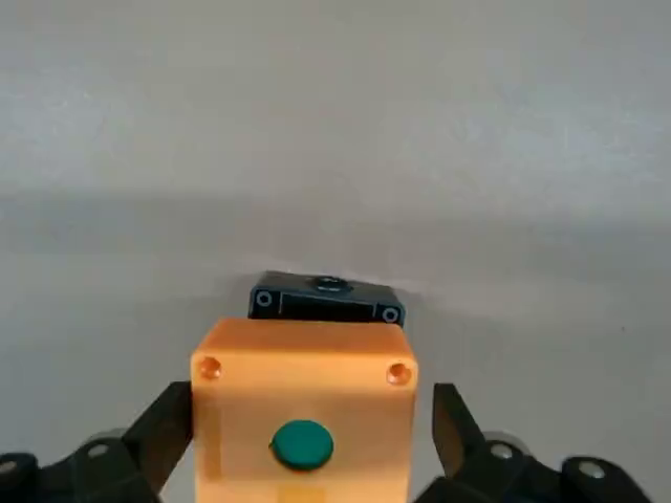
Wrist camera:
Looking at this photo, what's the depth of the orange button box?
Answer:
Approximately 5.3 in.
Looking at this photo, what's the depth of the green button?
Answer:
Approximately 5.3 in.
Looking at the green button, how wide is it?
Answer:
The green button: about 0.8 in.
